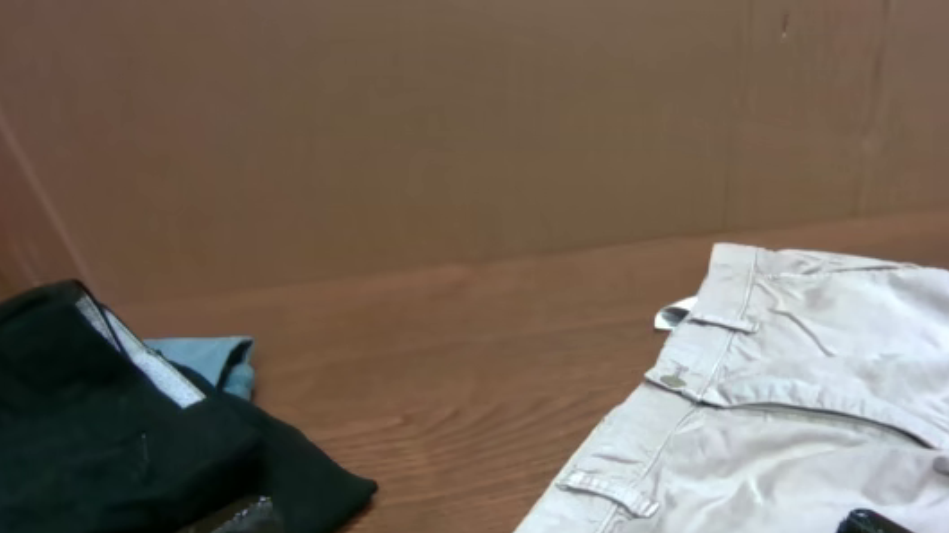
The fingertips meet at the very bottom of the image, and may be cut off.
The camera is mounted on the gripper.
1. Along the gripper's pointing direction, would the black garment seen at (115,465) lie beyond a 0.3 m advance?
No
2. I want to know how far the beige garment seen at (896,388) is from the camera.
0.346 m
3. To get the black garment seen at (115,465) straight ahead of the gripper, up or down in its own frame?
Down
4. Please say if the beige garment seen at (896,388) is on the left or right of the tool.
Right
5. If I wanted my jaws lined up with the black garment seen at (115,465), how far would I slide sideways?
Left: 0.208 m
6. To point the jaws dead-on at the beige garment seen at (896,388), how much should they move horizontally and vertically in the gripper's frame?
Right: 0.200 m, down: 0.114 m
